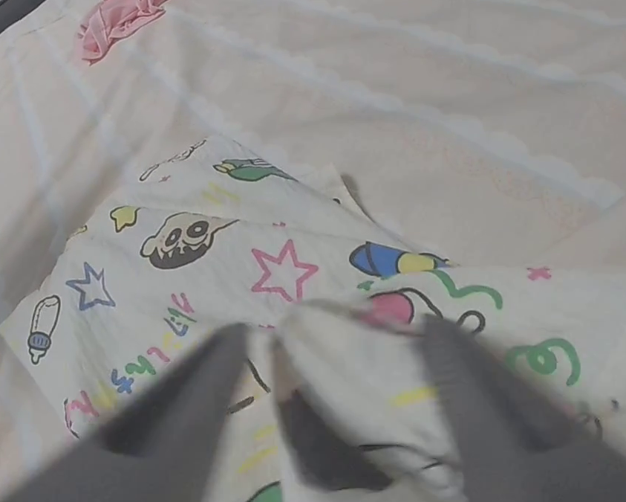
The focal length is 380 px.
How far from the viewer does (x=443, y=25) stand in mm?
252

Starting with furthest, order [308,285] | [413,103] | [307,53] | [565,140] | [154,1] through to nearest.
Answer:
[154,1] → [307,53] → [413,103] → [565,140] → [308,285]

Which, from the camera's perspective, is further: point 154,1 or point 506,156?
point 154,1

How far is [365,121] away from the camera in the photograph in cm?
23.2

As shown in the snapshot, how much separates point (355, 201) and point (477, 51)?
0.144 meters

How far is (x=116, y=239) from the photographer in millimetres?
194

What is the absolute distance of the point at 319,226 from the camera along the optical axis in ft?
0.527

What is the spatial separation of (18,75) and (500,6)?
2.339ft

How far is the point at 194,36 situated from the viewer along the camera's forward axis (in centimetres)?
36.4

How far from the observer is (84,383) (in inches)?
6.45

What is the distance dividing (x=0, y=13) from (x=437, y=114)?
2461 millimetres

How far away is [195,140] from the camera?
27.6 centimetres

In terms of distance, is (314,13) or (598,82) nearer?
(598,82)

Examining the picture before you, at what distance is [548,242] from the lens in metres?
0.165

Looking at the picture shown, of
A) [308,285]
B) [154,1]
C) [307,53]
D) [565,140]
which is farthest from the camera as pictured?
[154,1]

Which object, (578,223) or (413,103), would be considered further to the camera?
(413,103)

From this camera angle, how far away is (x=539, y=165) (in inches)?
7.10

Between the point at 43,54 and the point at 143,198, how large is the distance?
0.558 metres

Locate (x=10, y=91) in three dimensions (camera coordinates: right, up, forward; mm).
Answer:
(-488, 214, 479)

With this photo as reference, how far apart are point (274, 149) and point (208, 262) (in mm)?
113

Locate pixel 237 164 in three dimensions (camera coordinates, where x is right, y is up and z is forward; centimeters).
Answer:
(-4.0, 4.4, 20.0)

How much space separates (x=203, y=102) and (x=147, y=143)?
5.8cm

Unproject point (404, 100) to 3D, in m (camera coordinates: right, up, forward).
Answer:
(0.060, 0.095, 0.231)
